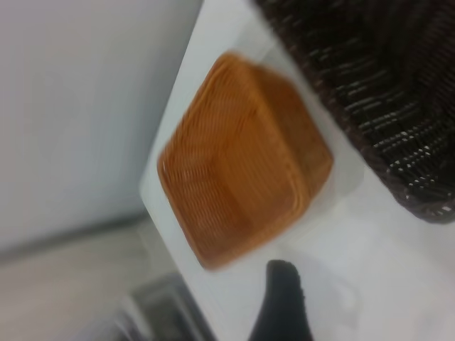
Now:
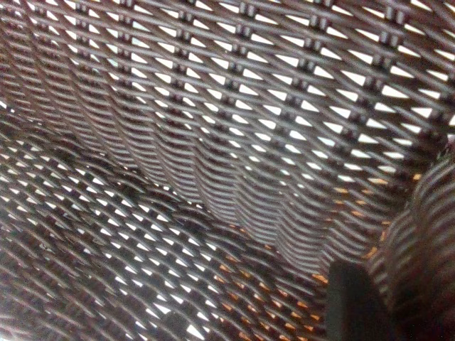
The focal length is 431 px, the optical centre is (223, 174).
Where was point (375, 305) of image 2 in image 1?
on the gripper
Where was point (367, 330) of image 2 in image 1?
on the gripper
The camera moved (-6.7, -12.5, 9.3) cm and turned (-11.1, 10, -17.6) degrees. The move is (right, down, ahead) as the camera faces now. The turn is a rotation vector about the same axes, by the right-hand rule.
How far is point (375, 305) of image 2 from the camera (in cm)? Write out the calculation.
Same point in image 1: it moves with the camera, so can't triangulate
Depth by eye ~ 9.8 cm
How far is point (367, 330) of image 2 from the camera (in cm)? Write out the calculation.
Same point in image 1: it moves with the camera, so can't triangulate
Depth by eye ~ 8.8 cm
